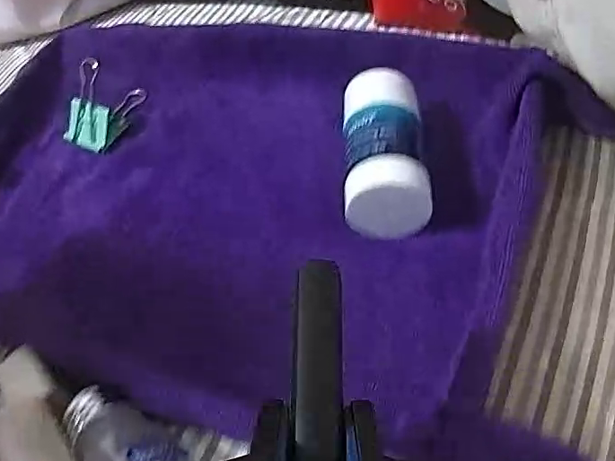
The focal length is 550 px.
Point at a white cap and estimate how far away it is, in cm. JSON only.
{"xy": [386, 189], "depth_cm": 21.4}
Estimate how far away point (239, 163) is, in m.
0.28
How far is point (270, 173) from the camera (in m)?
0.27
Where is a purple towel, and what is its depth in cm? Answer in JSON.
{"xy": [142, 266], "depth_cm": 25.6}
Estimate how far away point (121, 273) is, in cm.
25.7
